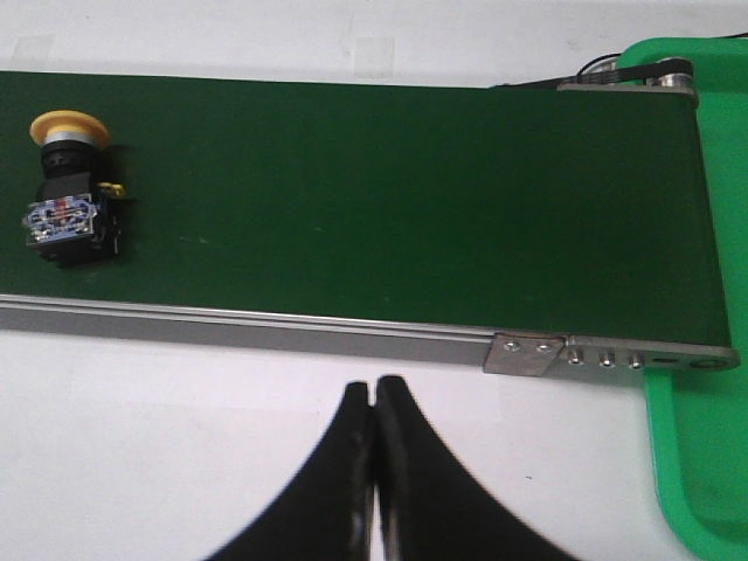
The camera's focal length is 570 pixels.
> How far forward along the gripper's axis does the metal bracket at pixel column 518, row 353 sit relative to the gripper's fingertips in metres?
approx. 0.168 metres
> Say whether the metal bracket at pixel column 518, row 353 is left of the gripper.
no
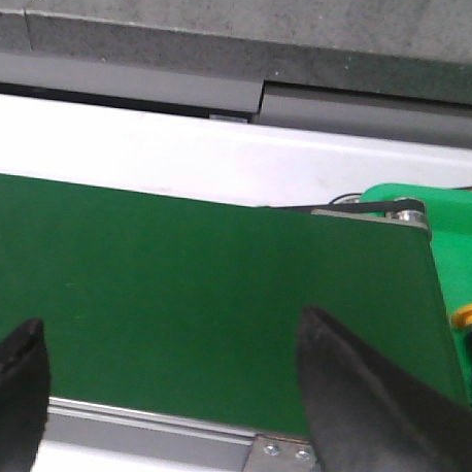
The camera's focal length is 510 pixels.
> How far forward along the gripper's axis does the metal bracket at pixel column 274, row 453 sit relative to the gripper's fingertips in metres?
approx. 0.099 metres
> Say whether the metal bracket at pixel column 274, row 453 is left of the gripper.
no
